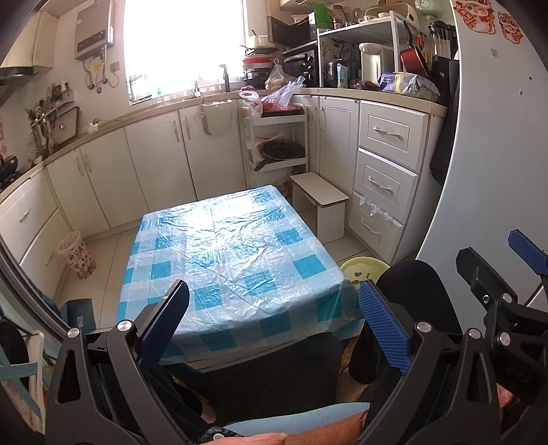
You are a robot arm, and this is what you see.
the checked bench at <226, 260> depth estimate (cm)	47.6
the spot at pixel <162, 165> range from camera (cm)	119.1
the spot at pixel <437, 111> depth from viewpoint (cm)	45.4
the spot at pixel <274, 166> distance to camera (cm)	121.3
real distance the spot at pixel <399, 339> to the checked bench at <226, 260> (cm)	44.3
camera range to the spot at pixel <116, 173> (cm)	108.2
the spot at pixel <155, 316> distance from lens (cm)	7.9
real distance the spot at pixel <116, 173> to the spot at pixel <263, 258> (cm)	124.0
